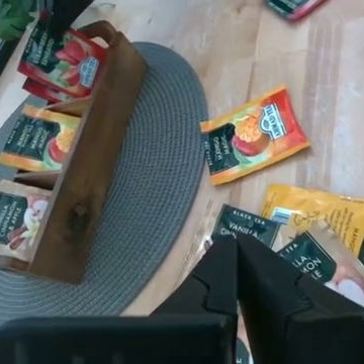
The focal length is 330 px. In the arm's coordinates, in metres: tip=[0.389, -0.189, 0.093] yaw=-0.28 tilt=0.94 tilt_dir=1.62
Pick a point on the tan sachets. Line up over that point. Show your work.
Tan sachets: pixel (319, 266)
Spot straight below the gripper: (289, 296)
Offset right in the image ~ 0.020 m
Offset up in the image ~ 0.012 m
Image right, in the arm's axes = (cos(yaw), sin(yaw)) = (cos(-0.28), sin(-0.28)) = (0.961, -0.276)
Image up, in the arm's axes = (-sin(yaw), cos(yaw)) = (0.276, 0.961)
Move = offset right * image right + offset up * image up = 0.020 * (0.961, -0.276) + 0.012 * (0.276, 0.961) = (0.023, 0.006) m
Goal = tip + move = (0.389, -0.189) + (0.023, 0.006) = (0.412, -0.183) m
Distance to move = sqrt(0.023**2 + 0.006**2) = 0.024 m
Lined up before moving (within 0.02 m)? 0.024 >= 0.02, so no
